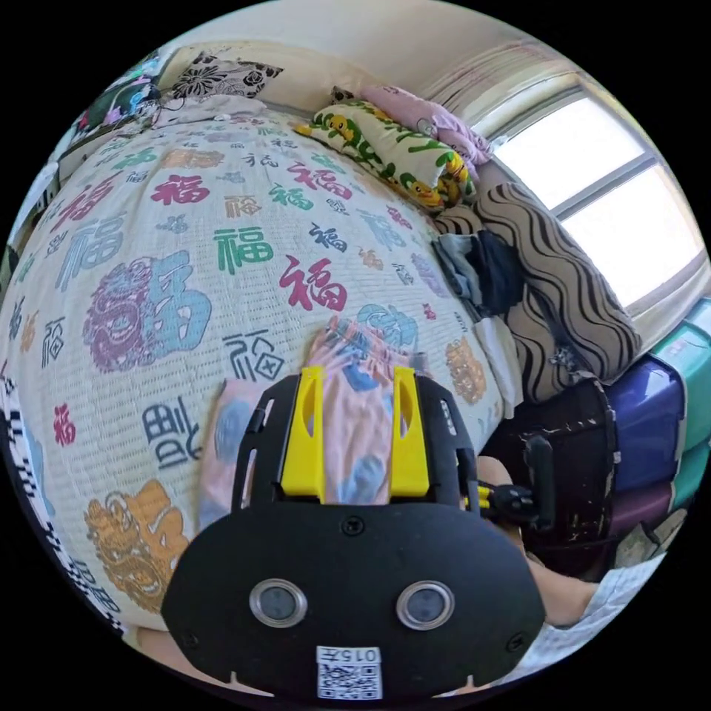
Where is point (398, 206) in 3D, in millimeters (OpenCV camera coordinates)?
(178, -735, 806)

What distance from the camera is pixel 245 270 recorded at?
29.3 cm

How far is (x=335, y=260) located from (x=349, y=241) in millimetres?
104

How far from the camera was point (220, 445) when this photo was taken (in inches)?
7.82

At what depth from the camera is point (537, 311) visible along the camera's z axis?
2.541 ft

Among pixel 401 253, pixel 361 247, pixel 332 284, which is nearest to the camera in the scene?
pixel 332 284

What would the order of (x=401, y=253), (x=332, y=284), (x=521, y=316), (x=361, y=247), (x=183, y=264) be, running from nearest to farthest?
1. (x=183, y=264)
2. (x=332, y=284)
3. (x=361, y=247)
4. (x=401, y=253)
5. (x=521, y=316)

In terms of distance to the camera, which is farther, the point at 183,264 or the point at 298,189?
the point at 298,189

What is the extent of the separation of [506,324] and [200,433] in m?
1.17

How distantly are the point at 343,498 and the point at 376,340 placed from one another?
0.25 meters

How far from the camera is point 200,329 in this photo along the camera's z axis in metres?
0.23

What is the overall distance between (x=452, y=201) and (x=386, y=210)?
0.70m

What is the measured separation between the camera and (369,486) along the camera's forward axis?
232mm

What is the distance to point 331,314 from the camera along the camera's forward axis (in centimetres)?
35.4

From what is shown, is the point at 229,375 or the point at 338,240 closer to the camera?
the point at 229,375

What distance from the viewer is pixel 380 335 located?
38.1cm

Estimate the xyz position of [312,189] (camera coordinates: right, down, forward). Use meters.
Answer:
(-0.141, -0.517, 0.482)

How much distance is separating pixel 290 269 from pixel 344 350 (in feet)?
0.60

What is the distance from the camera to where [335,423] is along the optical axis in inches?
9.69

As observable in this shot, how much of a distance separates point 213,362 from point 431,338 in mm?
458

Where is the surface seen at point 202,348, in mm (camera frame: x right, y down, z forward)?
(-206, -19, 226)

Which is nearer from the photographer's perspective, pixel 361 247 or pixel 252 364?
pixel 252 364

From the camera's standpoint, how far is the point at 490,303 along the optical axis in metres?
0.72
